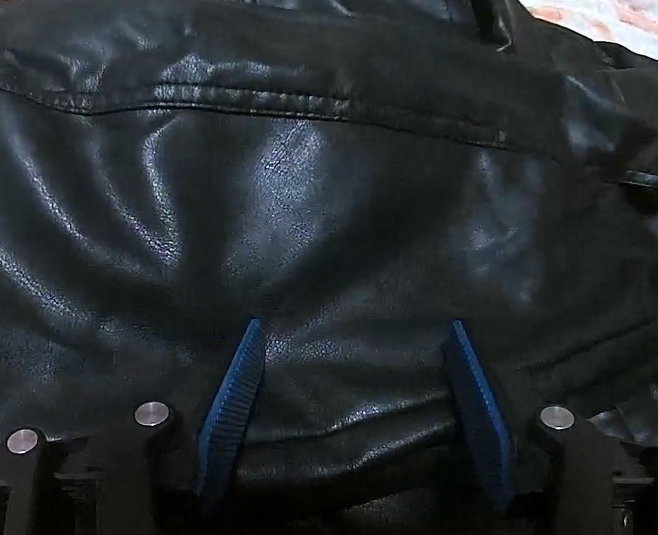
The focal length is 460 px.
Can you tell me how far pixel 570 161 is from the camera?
0.17 metres

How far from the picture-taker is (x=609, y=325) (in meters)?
0.13

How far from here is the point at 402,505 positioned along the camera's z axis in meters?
0.12

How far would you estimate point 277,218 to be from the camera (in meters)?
0.12

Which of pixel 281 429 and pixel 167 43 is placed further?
pixel 167 43

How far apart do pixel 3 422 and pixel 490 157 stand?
0.17 m

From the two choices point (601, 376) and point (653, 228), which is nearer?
point (601, 376)

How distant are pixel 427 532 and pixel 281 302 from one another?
0.08 meters

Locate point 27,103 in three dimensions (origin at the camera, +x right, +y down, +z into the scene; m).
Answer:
(-0.092, -0.046, 0.108)

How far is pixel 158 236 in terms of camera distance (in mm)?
111

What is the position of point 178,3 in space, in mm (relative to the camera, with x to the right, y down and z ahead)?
(-57, -95, 139)

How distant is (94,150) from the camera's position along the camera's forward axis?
0.369 feet

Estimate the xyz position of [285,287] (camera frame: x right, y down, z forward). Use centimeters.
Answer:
(-1.1, 0.5, 11.6)

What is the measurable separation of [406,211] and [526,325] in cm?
5.0

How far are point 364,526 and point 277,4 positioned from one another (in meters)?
0.21

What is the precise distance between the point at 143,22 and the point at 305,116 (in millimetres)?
68

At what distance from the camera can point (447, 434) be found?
104 mm

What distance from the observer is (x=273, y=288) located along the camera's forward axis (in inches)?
4.54

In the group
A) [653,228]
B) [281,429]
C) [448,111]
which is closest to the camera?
[281,429]

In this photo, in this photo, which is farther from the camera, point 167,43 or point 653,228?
point 653,228

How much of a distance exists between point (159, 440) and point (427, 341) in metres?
0.07

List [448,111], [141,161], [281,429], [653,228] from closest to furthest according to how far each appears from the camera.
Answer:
[281,429] < [141,161] < [448,111] < [653,228]

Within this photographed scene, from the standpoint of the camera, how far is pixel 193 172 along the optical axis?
0.12m
